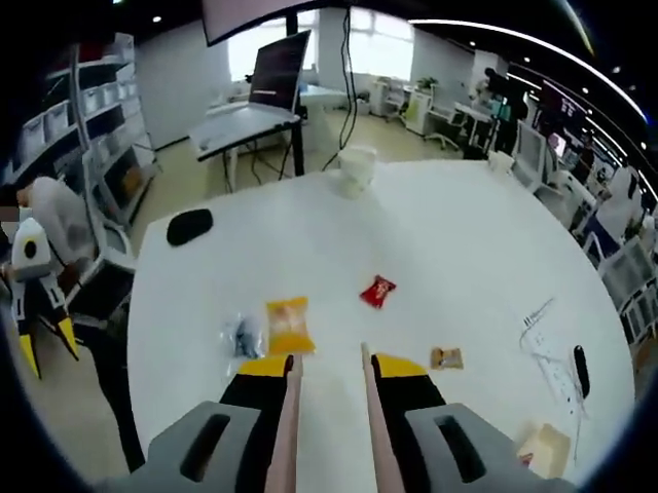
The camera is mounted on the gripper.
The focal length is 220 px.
Along the camera's depth axis, the yellow snack packet near (x=286, y=315) relative to the white cup near (x=357, y=159) is closer.
Sliding the white cup near (x=357, y=159) over to the red snack packet near (x=375, y=293) would move it in the image in this vertical direction: down.
Looking at the image, the yellow snack packet near (x=286, y=315) is positioned relative to the white cup near (x=357, y=159) in this vertical direction: down.
